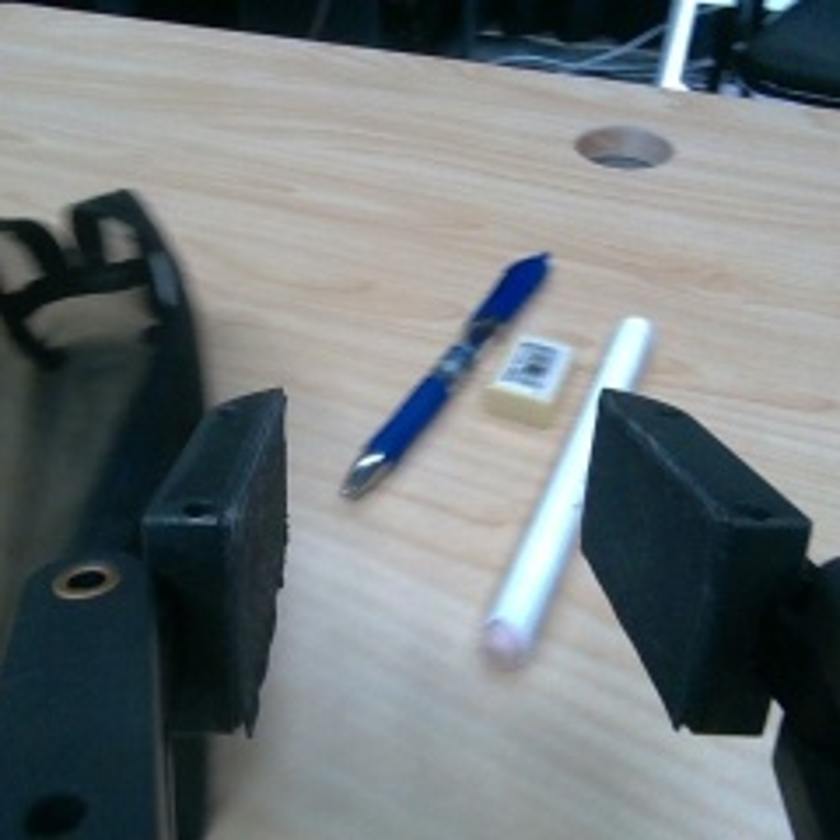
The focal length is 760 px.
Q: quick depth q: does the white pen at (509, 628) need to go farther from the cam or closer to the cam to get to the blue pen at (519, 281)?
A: Farther
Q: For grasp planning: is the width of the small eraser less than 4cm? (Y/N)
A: Y
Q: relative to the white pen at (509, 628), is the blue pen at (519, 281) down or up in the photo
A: Up
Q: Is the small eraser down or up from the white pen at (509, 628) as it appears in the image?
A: Up
